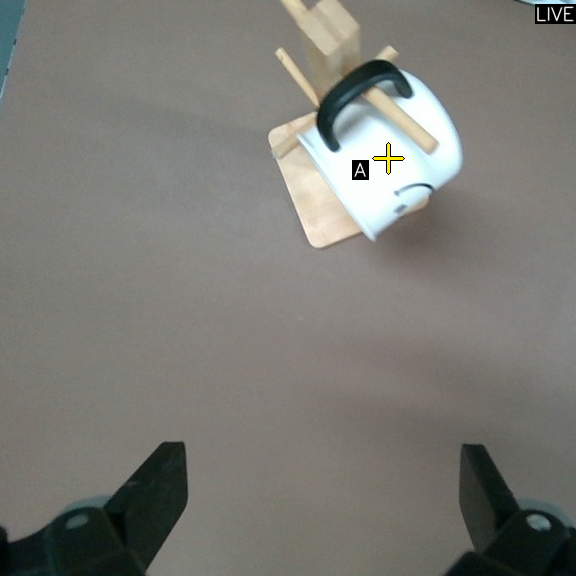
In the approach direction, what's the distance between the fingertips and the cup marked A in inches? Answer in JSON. {"estimate_in": 5.7}
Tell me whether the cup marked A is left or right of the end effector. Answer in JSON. {"estimate": "right"}
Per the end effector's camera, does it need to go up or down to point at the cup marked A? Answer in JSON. {"estimate": "up"}
